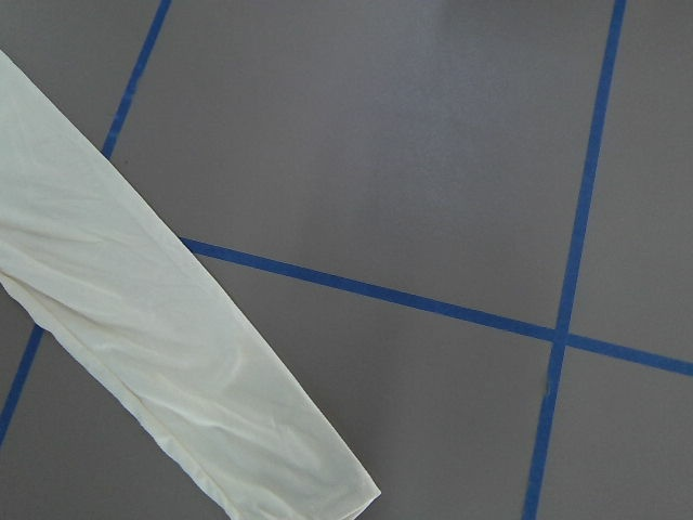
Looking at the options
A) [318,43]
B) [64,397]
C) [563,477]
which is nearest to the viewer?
[563,477]

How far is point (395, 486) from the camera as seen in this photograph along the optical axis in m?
0.368

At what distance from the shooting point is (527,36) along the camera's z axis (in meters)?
0.435

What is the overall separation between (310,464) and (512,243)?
231 millimetres

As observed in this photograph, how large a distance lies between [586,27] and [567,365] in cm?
29.0

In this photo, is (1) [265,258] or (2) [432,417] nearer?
(2) [432,417]

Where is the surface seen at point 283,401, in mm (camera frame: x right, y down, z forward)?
(-49, 109, 381)

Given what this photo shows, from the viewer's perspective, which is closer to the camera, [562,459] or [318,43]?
[562,459]

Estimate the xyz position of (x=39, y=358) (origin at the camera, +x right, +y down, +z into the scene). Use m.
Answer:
(-0.246, 0.080, 0.398)

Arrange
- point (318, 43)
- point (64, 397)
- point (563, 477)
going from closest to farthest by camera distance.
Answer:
point (563, 477) → point (64, 397) → point (318, 43)

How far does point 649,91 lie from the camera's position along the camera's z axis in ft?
1.376

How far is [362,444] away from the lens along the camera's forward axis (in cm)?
37.5

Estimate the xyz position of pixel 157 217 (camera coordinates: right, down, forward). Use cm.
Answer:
(-15.9, -3.4, 41.7)

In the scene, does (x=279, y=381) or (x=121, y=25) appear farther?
(x=121, y=25)

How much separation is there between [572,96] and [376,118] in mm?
166

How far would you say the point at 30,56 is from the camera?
45.5 centimetres

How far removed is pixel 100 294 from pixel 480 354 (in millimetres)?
307

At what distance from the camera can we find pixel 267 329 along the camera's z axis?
0.395 meters

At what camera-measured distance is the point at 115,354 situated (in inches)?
15.57

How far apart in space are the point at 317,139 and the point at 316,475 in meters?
0.267

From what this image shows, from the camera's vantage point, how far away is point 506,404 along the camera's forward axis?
14.78 inches

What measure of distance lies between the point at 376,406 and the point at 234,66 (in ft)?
1.030

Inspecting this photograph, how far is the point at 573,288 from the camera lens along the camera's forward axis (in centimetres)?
39.0
